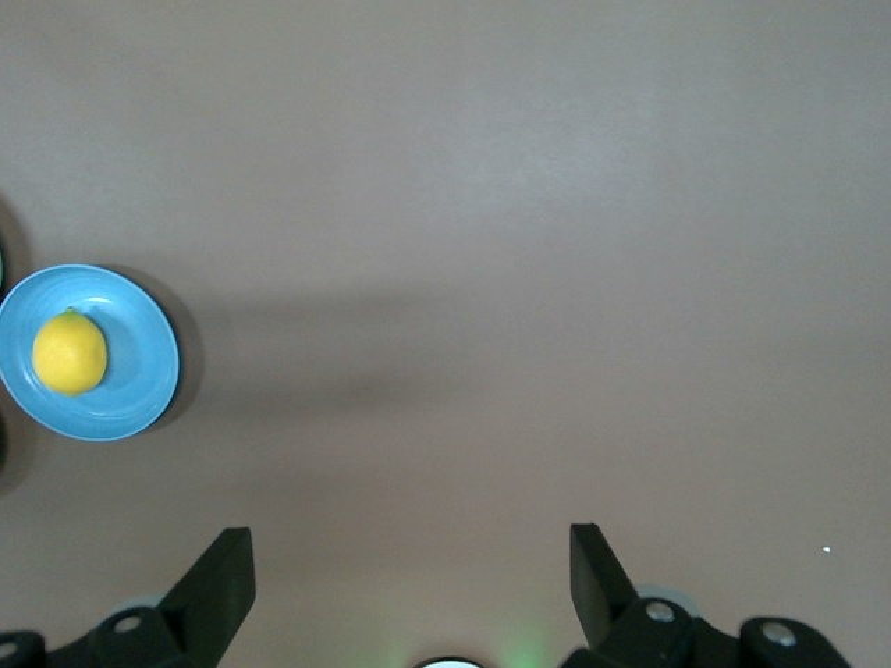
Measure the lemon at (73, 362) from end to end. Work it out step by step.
Real span ≈ 8.0 cm
Edge pixels: (50, 320), (89, 389)
Span in pixels = √((89 − 50)² + (389 − 320)²) = 79 px
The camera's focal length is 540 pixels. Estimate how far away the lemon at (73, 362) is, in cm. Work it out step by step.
Depth = focal length × real span ÷ span in pixels = 540 × 8.0 ÷ 79 = 54.7 cm
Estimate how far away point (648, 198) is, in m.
0.565
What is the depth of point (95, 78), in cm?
54.1
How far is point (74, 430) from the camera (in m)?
0.610
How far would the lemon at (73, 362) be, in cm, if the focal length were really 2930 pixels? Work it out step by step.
Depth = focal length × real span ÷ span in pixels = 2930 × 8.0 ÷ 79 = 296.7 cm
